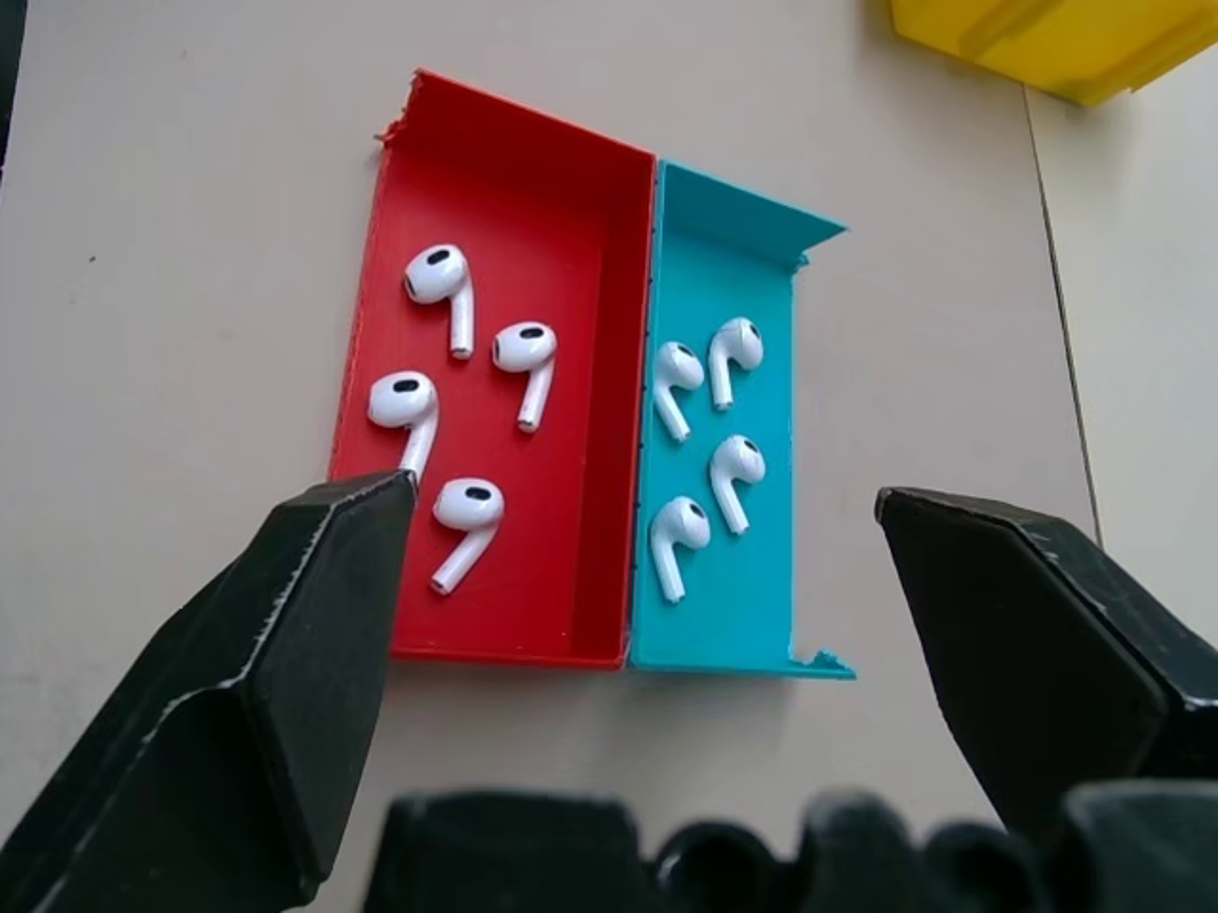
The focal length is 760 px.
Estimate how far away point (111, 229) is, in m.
0.186
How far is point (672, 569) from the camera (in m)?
0.225
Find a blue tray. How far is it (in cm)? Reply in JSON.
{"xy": [729, 246], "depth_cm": 26.5}
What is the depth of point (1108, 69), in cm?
35.9
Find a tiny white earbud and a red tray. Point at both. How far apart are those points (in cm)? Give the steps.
Tiny white earbud: pixel (438, 274), depth ≈ 20.5 cm
Red tray: pixel (543, 200), depth ≈ 23.6 cm
Offset in the image plane ≈ 4.1 cm
Depth offset = 23.6 - 20.5 = 3.1 cm
Total distance = √(offset in the image plane² + depth offset²) = √(4.1² + 3.1²) = 5.1 cm
